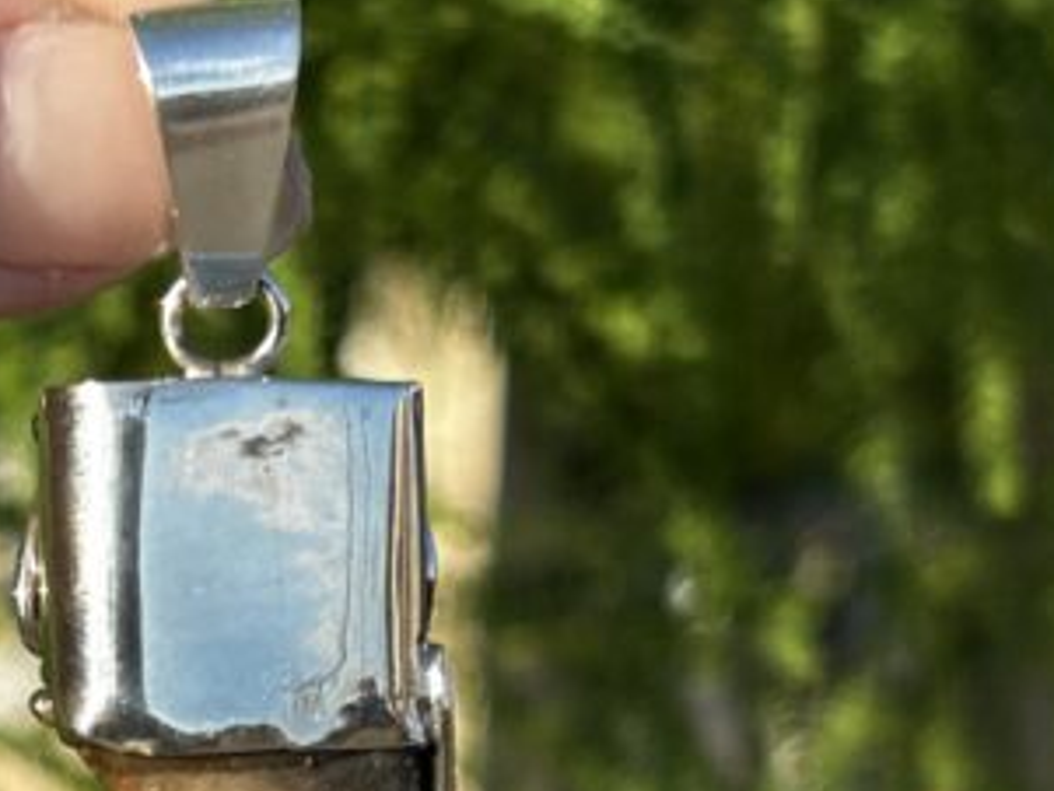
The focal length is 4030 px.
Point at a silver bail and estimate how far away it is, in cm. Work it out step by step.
Pixel: (222, 131)
Edge pixels: (222, 1), (225, 306)
Size in the image = sqrt((225 - 222)^2 + (306 - 1)^2) = 305 px
True size: about 1.6 cm
Depth = focal length * true size / size in the image = 4030 * 1.6 / 305 = 21.1 cm
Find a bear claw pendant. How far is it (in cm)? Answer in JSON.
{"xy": [225, 757], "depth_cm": 21.7}
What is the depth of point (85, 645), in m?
0.216
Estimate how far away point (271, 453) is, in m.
0.215
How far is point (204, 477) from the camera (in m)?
0.215
